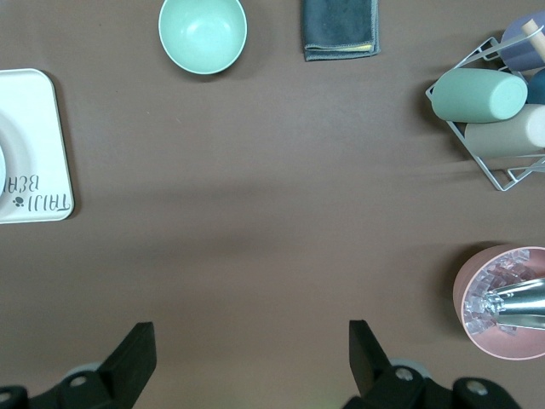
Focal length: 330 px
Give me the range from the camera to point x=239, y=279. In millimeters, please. 624
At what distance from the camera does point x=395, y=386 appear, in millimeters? 98
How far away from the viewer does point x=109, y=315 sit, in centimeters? 64.6
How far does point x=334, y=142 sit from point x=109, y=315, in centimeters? 54.5
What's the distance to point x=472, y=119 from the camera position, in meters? 0.459
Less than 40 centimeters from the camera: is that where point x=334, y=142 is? No
